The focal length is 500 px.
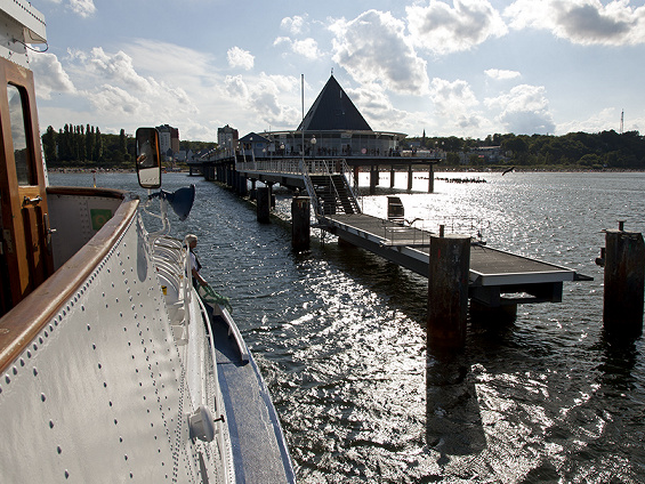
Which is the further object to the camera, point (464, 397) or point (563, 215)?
point (563, 215)

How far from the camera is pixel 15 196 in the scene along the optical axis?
4.41 meters

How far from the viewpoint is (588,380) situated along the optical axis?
9.60 meters

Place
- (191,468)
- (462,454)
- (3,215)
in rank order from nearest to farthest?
(191,468) → (3,215) → (462,454)

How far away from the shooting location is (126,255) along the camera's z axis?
2.67 m

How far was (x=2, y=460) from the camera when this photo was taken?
1185 mm

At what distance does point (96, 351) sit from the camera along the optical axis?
73.8 inches

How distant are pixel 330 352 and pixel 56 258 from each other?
22.1 feet

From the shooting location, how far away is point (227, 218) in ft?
120

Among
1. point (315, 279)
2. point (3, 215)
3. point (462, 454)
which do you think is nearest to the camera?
point (3, 215)

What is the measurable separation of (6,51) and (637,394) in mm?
10794

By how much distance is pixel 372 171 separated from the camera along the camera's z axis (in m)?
68.8

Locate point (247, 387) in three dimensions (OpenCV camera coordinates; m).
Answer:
(-1.06, 2.07, 7.21)

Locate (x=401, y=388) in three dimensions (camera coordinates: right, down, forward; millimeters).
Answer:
(1456, 2703, 9246)

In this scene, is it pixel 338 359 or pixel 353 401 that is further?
pixel 338 359

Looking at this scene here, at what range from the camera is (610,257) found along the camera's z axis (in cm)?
1116

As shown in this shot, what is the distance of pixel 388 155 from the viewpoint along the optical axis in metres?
60.0

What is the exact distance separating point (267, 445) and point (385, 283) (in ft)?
36.2

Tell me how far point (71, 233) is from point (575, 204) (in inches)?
2153

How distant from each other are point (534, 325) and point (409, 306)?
10.9 ft

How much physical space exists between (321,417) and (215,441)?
13.1 ft

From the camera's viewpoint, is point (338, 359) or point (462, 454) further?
point (338, 359)

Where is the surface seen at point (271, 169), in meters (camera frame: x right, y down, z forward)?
(-4.10, -5.83, 40.73)
